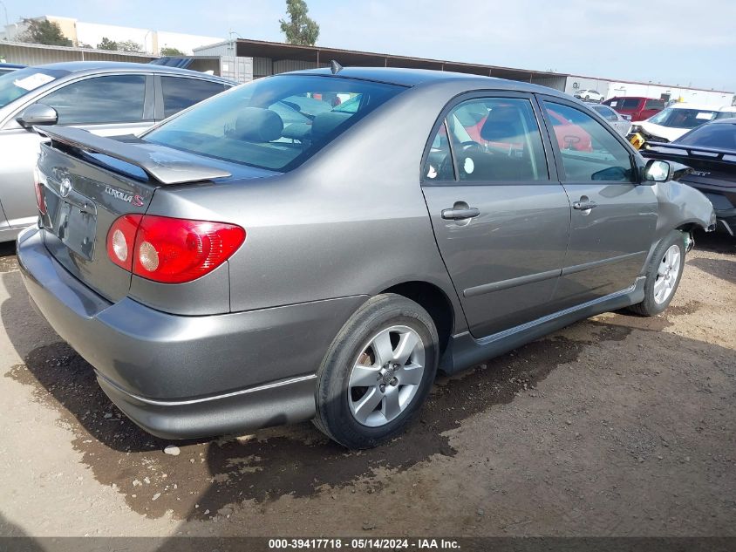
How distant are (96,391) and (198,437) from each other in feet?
3.73

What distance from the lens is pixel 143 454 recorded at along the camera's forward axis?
2477 mm

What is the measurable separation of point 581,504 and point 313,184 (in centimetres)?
170

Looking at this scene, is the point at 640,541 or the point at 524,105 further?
the point at 524,105

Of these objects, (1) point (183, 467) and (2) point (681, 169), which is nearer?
(1) point (183, 467)

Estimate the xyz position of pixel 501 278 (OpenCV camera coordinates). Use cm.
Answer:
(68, 1, 288)

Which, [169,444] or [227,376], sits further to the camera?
[169,444]

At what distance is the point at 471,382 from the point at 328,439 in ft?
3.36

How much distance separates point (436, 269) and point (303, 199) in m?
0.73

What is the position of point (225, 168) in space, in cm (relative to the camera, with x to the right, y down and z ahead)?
(-57, -43, 227)

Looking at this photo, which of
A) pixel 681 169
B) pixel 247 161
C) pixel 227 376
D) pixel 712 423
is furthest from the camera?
pixel 681 169

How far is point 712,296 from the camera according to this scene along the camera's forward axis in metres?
5.15

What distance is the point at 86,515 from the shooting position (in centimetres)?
212

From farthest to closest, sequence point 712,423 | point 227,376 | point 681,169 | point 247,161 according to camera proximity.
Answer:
1. point 681,169
2. point 712,423
3. point 247,161
4. point 227,376

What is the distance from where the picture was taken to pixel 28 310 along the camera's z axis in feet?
12.5

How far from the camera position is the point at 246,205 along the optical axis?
1974 mm

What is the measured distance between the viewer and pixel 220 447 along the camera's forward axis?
2.56 metres

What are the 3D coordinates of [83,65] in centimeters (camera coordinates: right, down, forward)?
(-252, -186, 504)

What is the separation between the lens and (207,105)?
3.14 meters

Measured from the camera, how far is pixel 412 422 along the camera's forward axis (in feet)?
9.37

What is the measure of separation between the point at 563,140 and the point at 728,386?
1.80 meters

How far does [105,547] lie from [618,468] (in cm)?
216

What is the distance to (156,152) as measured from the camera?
2.37 m
